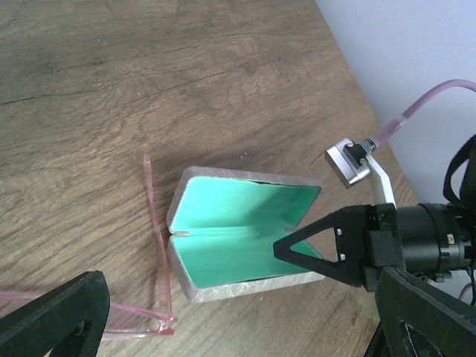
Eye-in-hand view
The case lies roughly 0.21 meters from the fingertips.
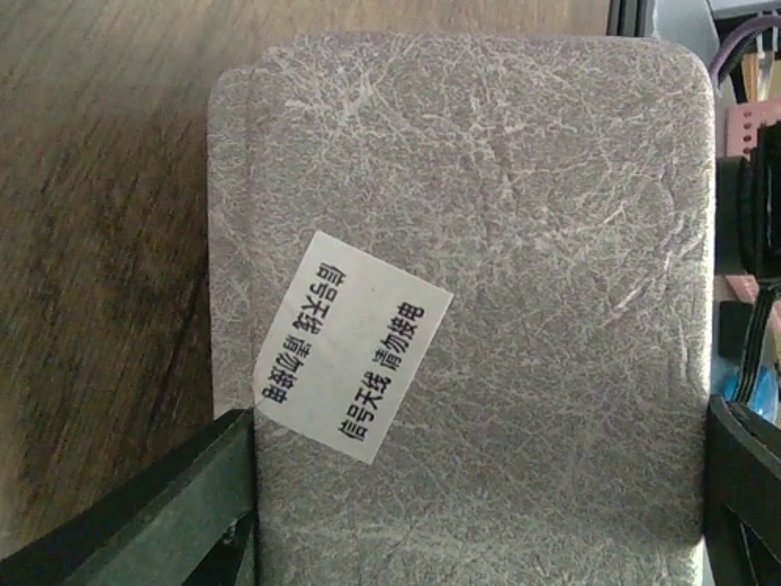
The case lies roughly 0.04 meters from the fingertips.
